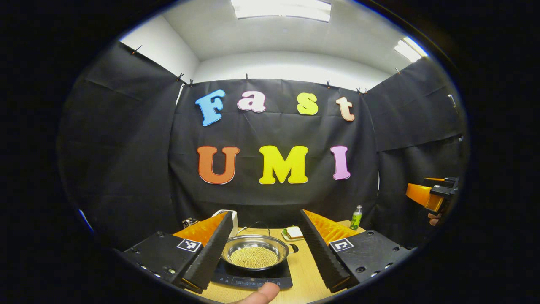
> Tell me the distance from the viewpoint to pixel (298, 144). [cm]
101.9 cm
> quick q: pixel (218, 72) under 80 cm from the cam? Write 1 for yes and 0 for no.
0
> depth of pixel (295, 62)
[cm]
130.4 cm
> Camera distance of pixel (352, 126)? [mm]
1061 mm
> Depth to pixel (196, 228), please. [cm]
9.3 cm
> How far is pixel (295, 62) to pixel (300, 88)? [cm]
64.2 cm
